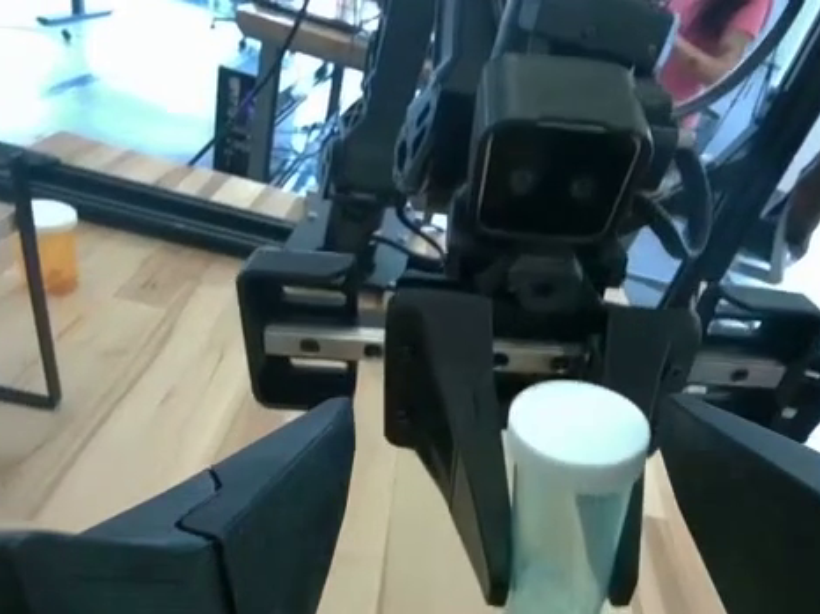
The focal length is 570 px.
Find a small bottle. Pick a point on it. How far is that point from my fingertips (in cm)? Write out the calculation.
Where the fingertips would meet: pixel (507, 421), depth ~ 11.0 cm
Small bottle: pixel (576, 423), depth ~ 10.7 cm
Ahead = object depth - fingertip depth = 10.7 - 11.0 = -0.3 cm
Right of the fingertips ~ 1.3 cm
Down from the fingertips ~ 0.0 cm
Total distance = sqrt(ahead**2 + right**2 + down**2) = sqrt((-0.3)**2 + 1.3**2 + 0.0**2) = 1.3 cm
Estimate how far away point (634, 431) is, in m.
0.106
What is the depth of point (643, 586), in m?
0.394
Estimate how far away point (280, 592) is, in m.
0.073
